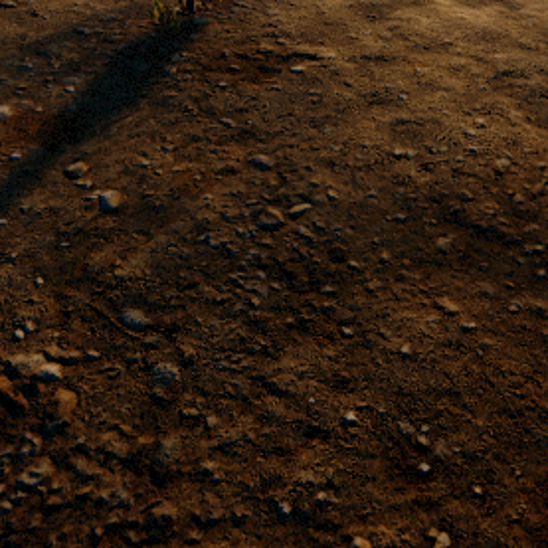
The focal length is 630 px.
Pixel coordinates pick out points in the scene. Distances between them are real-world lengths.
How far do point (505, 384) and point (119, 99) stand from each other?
311 centimetres

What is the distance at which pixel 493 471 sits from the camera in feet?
9.03

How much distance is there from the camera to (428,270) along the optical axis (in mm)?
3463

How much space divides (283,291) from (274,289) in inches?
2.0

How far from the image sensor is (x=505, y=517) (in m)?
2.64

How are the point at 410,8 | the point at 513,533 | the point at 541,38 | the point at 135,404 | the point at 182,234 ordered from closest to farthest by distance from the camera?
the point at 513,533, the point at 135,404, the point at 182,234, the point at 541,38, the point at 410,8

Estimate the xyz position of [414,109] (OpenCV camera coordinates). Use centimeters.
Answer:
(103, -120, 443)

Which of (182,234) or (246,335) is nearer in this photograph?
(246,335)

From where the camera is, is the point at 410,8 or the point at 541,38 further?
the point at 410,8

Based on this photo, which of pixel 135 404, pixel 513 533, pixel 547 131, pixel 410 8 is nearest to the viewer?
pixel 513 533

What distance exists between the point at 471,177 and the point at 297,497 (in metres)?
2.24

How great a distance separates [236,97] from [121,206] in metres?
1.30

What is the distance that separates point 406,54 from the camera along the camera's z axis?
5.02 m

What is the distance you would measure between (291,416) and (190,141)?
6.59ft

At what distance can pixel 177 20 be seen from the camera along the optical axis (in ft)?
16.3

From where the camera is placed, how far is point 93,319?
3.21m

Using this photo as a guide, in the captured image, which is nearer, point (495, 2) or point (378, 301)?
point (378, 301)

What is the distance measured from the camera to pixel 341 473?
8.95 feet

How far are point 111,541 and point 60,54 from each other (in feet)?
11.8

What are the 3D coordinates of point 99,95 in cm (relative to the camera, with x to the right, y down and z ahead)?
(-120, -126, 445)

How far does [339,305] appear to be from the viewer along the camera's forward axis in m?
3.26

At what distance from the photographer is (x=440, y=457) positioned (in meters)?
2.78

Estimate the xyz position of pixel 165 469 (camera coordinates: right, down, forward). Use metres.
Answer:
(-0.39, 0.72, 2.73)
